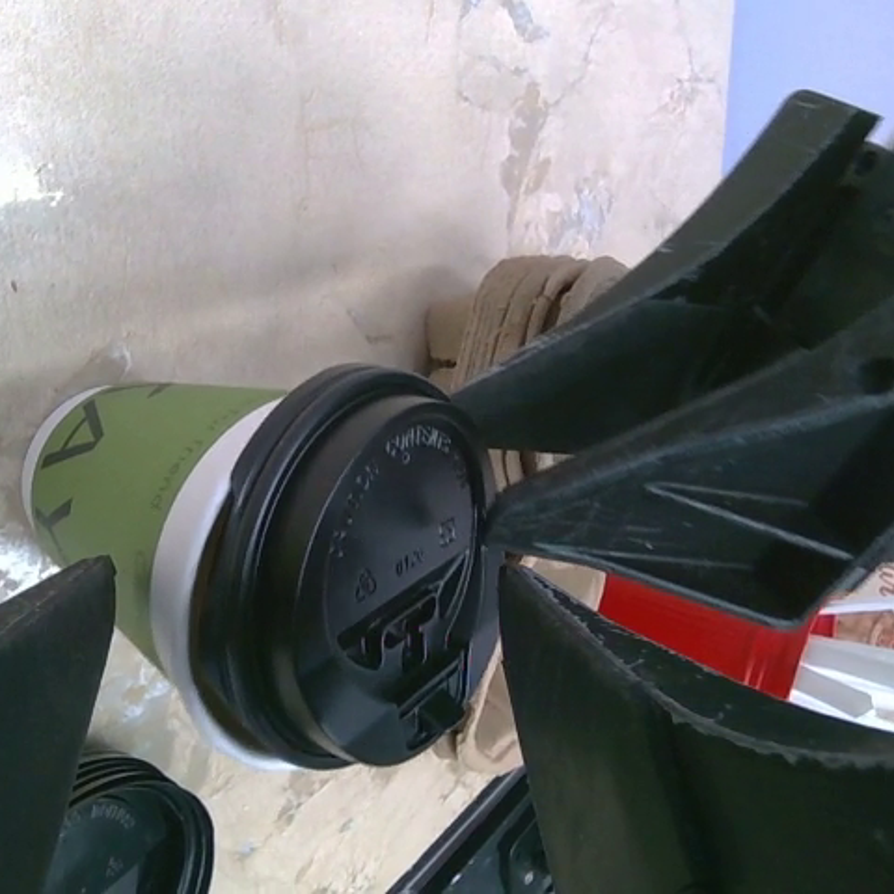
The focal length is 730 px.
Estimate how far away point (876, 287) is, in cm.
16.4
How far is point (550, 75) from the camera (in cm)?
37.4
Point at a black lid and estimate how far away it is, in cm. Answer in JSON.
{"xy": [351, 613], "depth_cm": 13.8}
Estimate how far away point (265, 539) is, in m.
0.13
